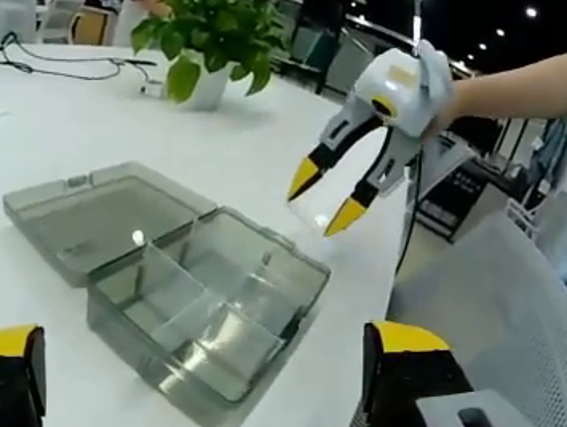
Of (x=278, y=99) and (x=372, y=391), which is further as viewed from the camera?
(x=278, y=99)

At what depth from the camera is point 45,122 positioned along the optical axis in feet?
1.266

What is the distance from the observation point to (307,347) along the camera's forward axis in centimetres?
26.4

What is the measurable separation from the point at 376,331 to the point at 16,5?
1.282 metres

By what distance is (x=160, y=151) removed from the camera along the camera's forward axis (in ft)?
1.494

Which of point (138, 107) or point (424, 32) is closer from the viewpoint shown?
point (138, 107)

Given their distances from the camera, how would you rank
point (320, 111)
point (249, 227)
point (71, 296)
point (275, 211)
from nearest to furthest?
point (71, 296) < point (249, 227) < point (275, 211) < point (320, 111)

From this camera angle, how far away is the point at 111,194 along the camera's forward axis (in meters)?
0.281

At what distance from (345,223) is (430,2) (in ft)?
17.716

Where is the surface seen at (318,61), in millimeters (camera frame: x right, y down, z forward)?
(257, -936, 1971)

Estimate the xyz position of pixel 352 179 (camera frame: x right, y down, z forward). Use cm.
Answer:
(14.5, -6.7, 69.5)

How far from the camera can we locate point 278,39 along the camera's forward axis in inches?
26.41

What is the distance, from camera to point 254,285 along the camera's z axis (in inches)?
11.73

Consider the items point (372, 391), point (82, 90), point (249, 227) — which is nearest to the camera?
point (372, 391)

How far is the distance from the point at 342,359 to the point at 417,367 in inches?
7.65

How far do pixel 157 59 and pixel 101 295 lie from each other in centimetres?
112.3

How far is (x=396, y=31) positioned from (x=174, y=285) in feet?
20.676

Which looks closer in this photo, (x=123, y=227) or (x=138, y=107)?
(x=123, y=227)

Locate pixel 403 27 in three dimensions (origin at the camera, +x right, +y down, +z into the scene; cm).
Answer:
(228.9, -309.0, 503.1)

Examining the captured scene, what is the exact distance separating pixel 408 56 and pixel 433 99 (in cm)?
4.2

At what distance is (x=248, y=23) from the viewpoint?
604 millimetres

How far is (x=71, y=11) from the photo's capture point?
2034 millimetres

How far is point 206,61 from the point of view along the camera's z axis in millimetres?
620
